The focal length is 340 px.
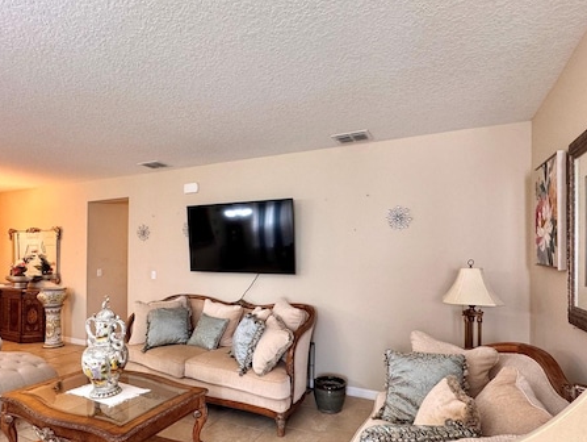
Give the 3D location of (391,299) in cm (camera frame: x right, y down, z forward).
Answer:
(96, 78, 327)

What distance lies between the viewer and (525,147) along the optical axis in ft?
9.76

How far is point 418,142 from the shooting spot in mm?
3331

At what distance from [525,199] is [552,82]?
962 millimetres

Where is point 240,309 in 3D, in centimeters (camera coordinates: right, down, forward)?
(-57, 97, 356)

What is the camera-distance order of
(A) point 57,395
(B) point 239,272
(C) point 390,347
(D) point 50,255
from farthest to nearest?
(D) point 50,255
(B) point 239,272
(C) point 390,347
(A) point 57,395

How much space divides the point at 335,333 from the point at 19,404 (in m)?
2.61

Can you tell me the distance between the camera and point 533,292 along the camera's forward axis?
273 centimetres

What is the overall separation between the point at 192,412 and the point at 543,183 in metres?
2.85

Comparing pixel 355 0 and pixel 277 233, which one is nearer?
pixel 355 0

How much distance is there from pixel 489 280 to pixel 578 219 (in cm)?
134

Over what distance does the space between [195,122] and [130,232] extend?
2.51 metres

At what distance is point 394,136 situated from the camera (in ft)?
11.0

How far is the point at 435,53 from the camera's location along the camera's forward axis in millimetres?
2042

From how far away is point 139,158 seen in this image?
4024 mm

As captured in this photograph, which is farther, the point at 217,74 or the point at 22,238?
the point at 22,238

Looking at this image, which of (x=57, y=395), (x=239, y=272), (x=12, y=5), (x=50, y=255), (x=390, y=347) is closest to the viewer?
(x=12, y=5)

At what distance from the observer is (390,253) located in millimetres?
3324

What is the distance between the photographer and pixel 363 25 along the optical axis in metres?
1.80

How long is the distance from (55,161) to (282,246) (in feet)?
9.79

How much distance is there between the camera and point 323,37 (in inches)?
74.2

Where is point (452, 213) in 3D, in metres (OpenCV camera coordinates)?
(1.44, -0.04, 3.14)

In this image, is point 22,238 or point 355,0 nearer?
point 355,0
